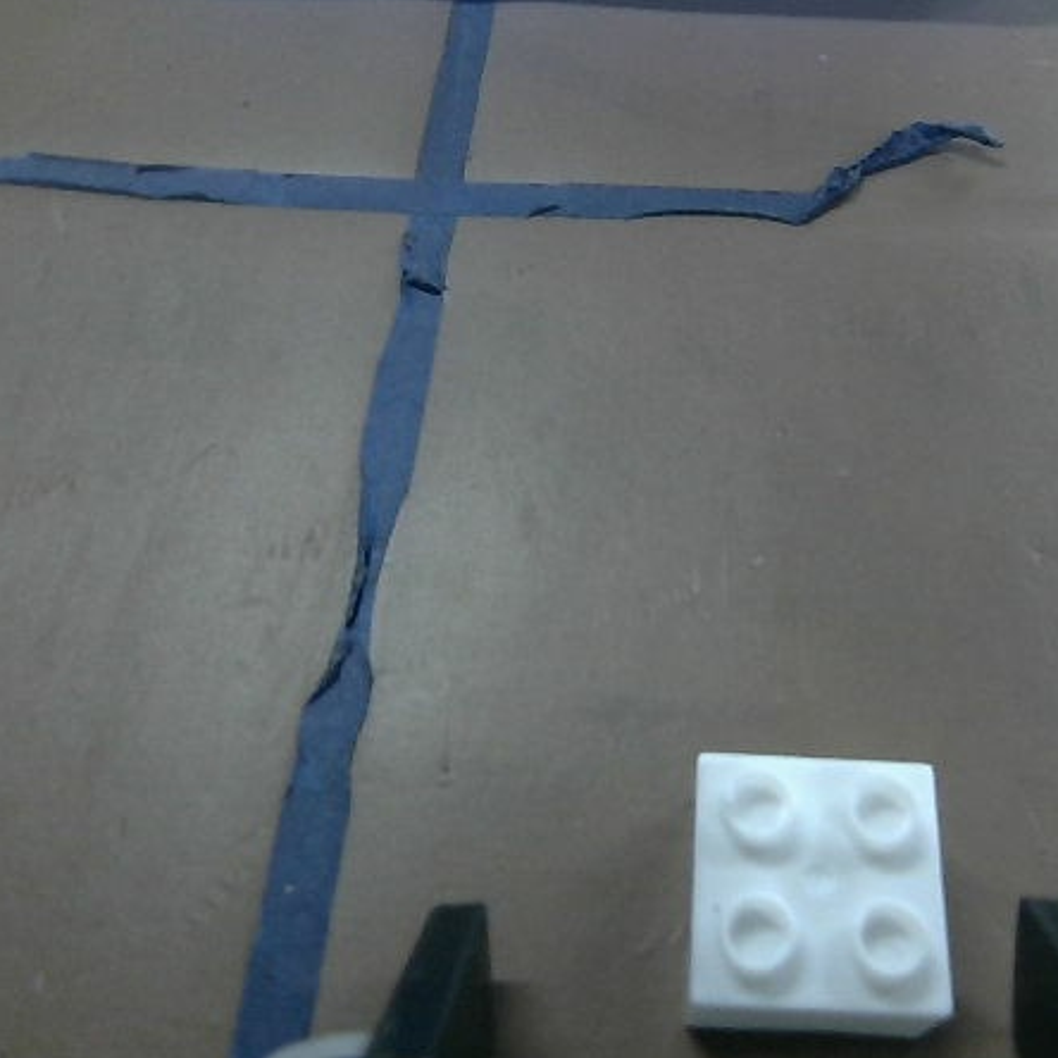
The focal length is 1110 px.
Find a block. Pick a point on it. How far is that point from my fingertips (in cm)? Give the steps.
Where the fingertips would meet: at (748, 949), depth ≈ 16.0 cm
Block: at (818, 932), depth ≈ 13.7 cm
Forward = object depth - fingertip depth = 13.7 - 16.0 = -2.3 cm
Right of the fingertips ≈ 0.7 cm
Down from the fingertips ≈ -1.0 cm
Distance = √(forward² + right² + down²) = √((-2.3)² + 0.7² + (-1.0)²) = 2.6 cm
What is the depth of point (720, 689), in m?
0.175
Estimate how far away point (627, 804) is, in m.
0.165
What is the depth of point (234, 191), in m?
0.229
